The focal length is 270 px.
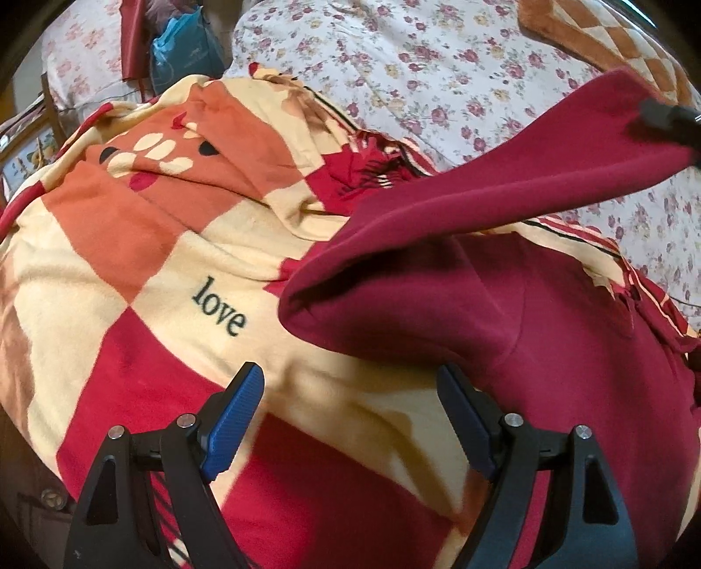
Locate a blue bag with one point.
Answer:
(184, 53)

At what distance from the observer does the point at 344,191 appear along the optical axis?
296 millimetres

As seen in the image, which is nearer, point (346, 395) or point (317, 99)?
point (346, 395)

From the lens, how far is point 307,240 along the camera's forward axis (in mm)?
251

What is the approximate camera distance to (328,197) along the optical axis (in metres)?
0.283

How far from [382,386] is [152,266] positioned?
0.183 meters

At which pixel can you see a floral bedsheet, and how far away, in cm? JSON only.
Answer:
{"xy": [438, 79], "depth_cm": 29.3}

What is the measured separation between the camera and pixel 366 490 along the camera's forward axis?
10.3 centimetres

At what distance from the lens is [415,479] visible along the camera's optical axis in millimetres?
106

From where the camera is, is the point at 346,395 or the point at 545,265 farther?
the point at 545,265

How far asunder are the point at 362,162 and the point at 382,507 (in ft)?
1.099

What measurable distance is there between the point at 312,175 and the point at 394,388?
0.246m

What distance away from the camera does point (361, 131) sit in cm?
32.5

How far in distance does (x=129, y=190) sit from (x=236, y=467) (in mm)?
226

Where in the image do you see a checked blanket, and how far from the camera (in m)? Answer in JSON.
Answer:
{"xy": [145, 245], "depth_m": 0.160}

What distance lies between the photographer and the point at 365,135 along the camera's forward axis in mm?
326

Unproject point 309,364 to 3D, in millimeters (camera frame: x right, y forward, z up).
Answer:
(-25, 157, -43)

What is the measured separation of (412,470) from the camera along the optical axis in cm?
10.9

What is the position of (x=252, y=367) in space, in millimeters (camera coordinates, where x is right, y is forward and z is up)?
(-41, 105, -31)

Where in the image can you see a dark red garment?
(504,307)

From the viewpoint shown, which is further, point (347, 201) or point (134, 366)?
point (347, 201)
